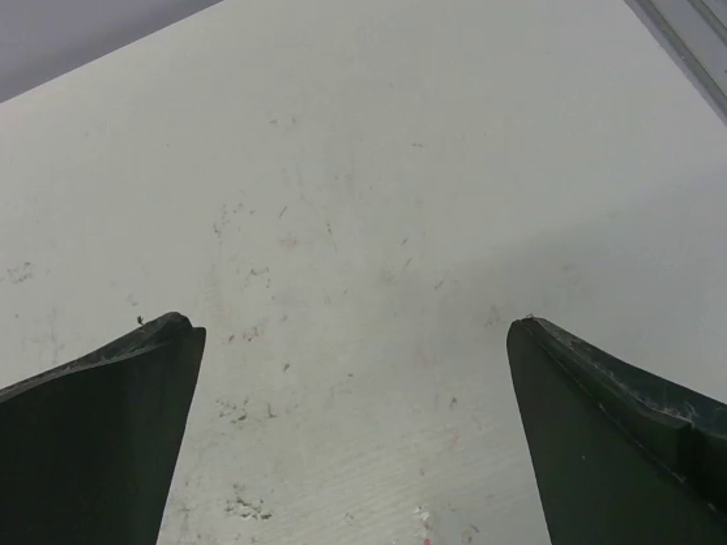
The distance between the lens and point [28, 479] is 0.073 m.
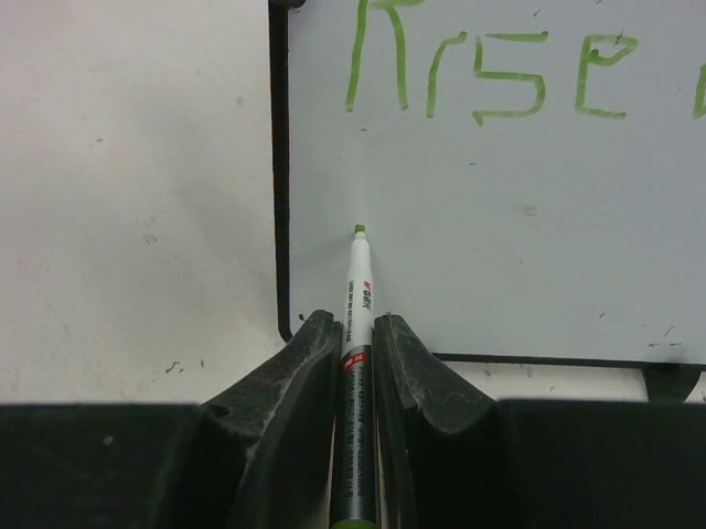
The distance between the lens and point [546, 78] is 0.153 m.
